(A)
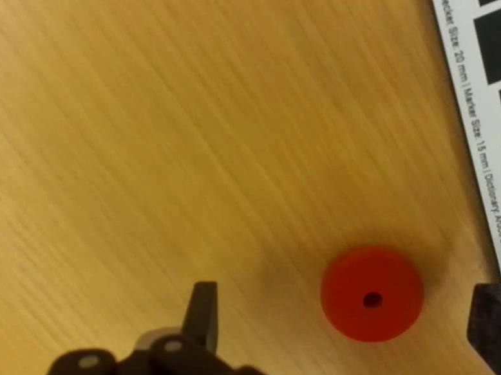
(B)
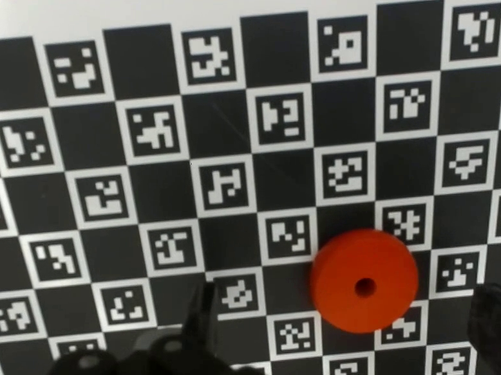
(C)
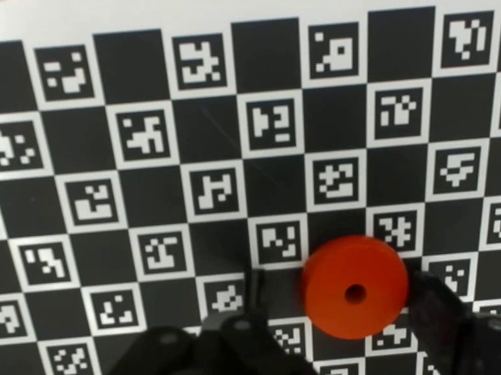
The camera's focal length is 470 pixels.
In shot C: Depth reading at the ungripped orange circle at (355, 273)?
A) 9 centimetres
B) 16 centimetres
B)
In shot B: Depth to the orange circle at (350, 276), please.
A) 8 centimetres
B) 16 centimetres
B)
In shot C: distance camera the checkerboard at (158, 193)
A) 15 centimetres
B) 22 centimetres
A)
